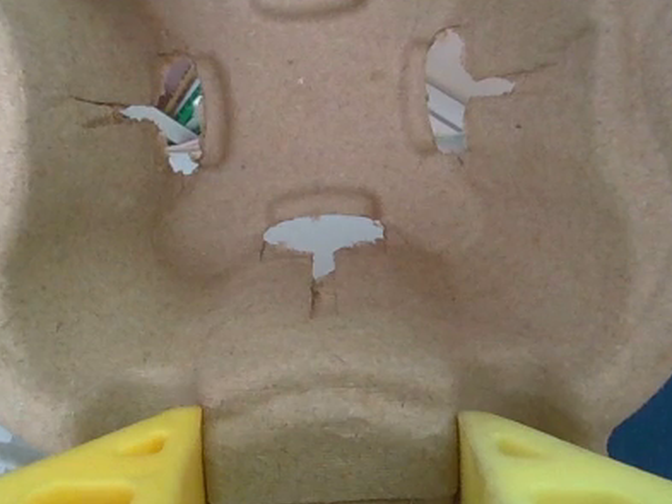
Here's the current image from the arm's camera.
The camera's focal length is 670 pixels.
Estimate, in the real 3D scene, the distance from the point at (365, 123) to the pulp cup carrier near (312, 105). 10 mm.
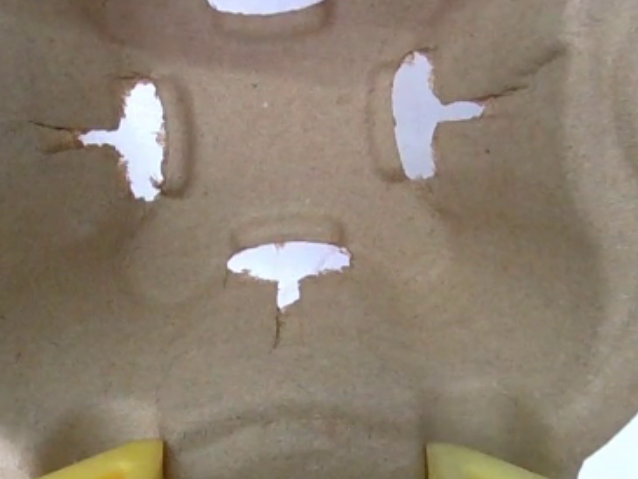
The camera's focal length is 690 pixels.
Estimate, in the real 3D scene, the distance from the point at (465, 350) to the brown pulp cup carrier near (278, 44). 62 mm.
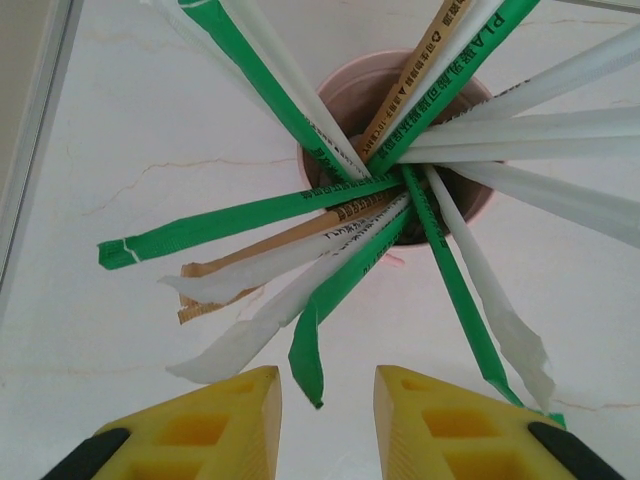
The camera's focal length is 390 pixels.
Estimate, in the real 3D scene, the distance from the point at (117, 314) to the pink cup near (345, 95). 231 mm.
